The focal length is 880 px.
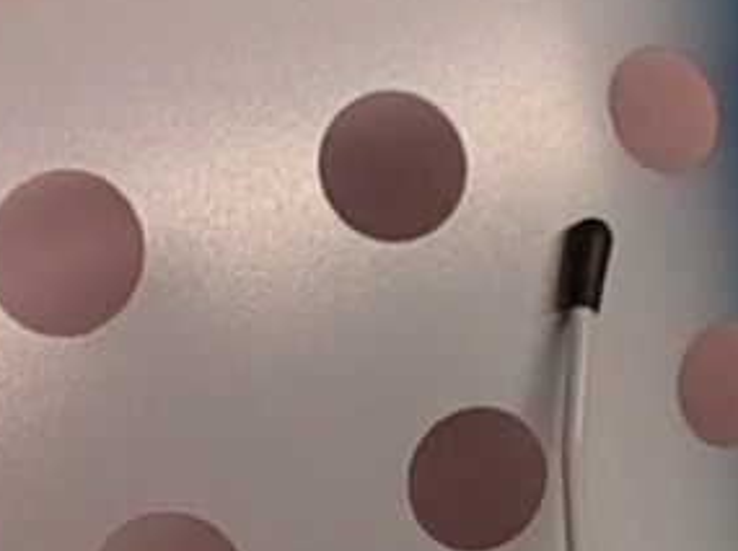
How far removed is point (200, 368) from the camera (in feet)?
0.344

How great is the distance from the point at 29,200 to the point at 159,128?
0.71 inches

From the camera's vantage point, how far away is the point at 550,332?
0.118 metres

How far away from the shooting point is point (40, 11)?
103mm

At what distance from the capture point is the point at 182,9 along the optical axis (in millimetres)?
107

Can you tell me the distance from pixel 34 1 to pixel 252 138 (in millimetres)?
33

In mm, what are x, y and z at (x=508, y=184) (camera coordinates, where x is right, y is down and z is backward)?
(19, -12, -117)

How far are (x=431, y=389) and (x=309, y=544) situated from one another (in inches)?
0.99

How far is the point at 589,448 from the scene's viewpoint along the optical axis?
0.387ft

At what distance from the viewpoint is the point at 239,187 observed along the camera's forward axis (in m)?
0.108

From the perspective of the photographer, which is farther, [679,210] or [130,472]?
[679,210]

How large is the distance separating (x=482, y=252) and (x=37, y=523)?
6.6cm

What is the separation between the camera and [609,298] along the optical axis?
120 mm

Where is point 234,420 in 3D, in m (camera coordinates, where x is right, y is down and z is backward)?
(-0.017, 0.017, -0.106)

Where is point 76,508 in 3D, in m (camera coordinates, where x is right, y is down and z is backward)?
(-0.036, 0.027, -0.100)

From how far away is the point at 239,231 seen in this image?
10.8 cm

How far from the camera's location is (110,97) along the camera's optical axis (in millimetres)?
105

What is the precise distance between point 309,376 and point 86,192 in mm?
35

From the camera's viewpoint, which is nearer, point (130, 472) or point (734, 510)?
point (130, 472)
